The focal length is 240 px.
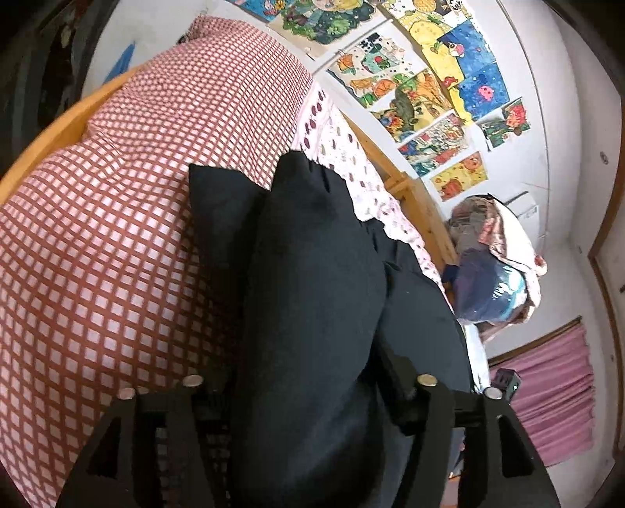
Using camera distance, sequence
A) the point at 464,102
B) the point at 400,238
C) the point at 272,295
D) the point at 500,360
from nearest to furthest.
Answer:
the point at 272,295 < the point at 400,238 < the point at 464,102 < the point at 500,360

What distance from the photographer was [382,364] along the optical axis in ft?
0.292

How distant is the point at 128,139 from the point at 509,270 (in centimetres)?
97.9

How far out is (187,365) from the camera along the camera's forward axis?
116mm

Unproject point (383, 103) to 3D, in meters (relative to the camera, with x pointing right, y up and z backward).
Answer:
(0.321, 0.724, -0.820)

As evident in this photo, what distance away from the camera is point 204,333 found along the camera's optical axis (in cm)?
13.3

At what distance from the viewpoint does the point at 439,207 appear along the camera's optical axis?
138.4 centimetres

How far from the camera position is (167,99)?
0.528ft

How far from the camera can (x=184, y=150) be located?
16.1cm

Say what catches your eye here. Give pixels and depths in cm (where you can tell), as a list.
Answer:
- large dark navy garment [313,297]
- red-checked pillow [117,203]: 11.3 cm

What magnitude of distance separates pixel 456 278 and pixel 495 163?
3.070 ft

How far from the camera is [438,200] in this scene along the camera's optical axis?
132.8 centimetres

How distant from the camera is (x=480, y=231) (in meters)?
0.723

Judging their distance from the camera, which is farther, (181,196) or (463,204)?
(463,204)

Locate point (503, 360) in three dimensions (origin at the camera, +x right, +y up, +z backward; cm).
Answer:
(250.1, -113.2, -219.6)

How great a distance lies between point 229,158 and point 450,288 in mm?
853

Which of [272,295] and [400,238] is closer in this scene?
[272,295]

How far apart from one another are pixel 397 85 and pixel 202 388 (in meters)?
1.131
